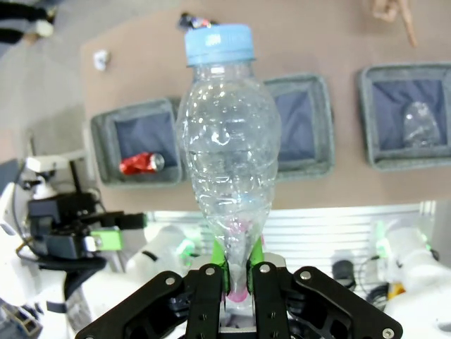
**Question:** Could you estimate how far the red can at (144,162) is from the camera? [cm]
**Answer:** 68.7 cm.

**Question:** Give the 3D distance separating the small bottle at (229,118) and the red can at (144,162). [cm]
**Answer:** 63.2 cm.

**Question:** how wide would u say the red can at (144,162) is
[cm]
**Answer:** 5.4 cm.

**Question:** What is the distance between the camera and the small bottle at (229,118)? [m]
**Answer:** 0.096 m.

